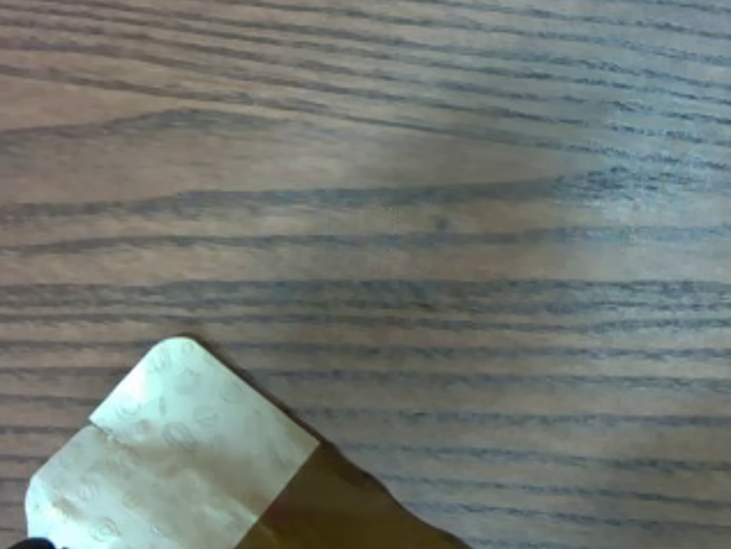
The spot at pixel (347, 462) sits 7.0 inches from the camera.
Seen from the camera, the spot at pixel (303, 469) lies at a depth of 6.9 inches.
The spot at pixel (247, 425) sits 7.1 inches from the camera.
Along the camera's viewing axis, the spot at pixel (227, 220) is 7.2 inches out.
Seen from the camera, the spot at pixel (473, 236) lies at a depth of 6.7 inches.
